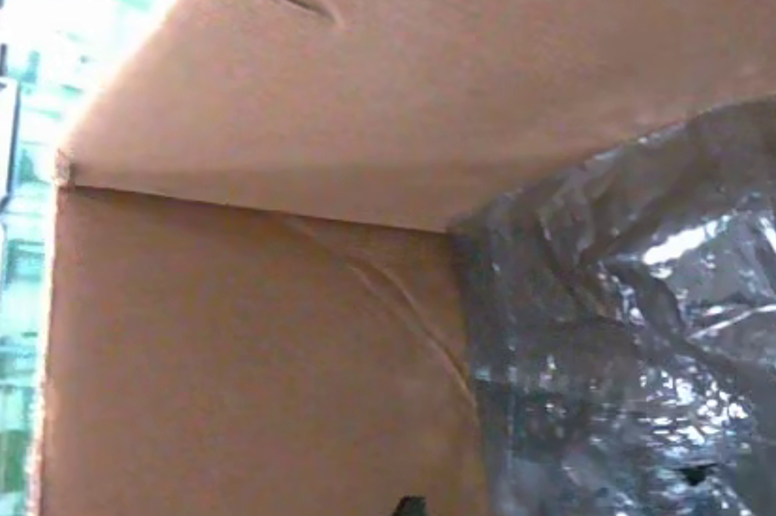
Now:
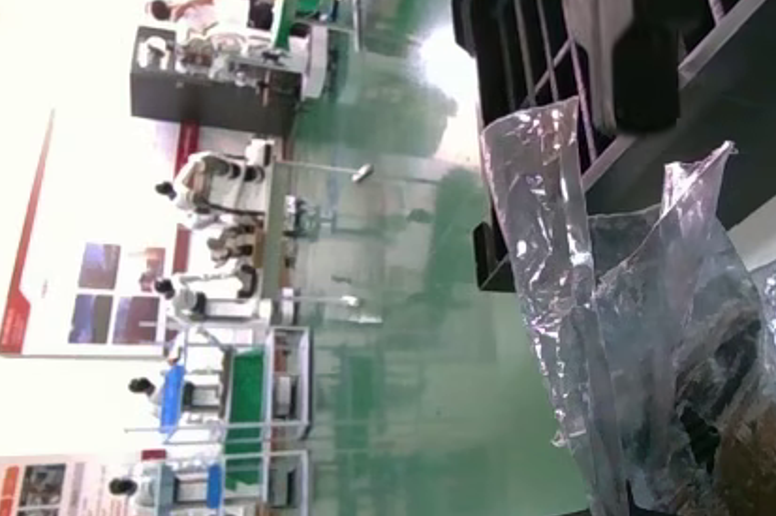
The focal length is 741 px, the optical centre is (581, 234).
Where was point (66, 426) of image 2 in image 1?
out of view
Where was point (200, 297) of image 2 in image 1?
out of view
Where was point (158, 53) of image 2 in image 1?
out of view
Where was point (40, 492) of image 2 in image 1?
out of view
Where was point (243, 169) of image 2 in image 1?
out of view
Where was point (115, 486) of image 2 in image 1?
out of view
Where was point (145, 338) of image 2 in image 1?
out of view
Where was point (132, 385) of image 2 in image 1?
out of view
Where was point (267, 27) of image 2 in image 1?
out of view
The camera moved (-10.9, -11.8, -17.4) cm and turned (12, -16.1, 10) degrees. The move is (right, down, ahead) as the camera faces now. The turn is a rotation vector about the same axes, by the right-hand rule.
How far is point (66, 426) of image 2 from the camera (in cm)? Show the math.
Match in image 1: out of view, so can't triangulate
Depth by eye ≈ 654.8 cm
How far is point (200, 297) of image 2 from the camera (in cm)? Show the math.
Match in image 1: out of view, so can't triangulate
Depth by eye ≈ 651.8 cm
